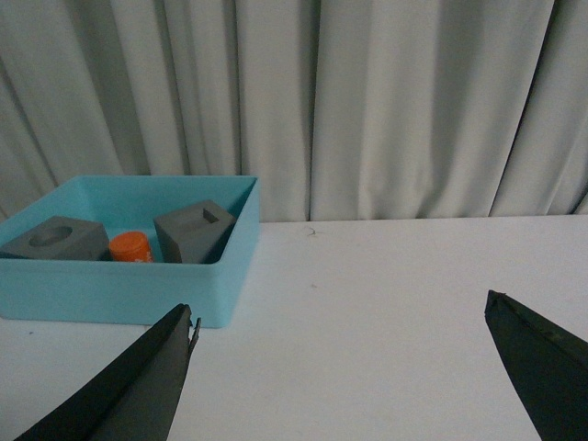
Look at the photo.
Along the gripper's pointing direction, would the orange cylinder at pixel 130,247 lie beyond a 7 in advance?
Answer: yep
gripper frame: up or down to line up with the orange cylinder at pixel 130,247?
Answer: You'd move down.
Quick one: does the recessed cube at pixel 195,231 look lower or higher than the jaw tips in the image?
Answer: The recessed cube at pixel 195,231 is higher in the image.
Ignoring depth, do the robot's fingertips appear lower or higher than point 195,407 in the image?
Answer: The robot's fingertips are higher in the image.
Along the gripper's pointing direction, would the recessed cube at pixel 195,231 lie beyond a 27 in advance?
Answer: nope
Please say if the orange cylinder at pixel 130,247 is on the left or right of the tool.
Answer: It's left for the orange cylinder at pixel 130,247.
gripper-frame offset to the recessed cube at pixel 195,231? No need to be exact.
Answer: It's 14 cm left, 18 cm down and 34 cm forward.
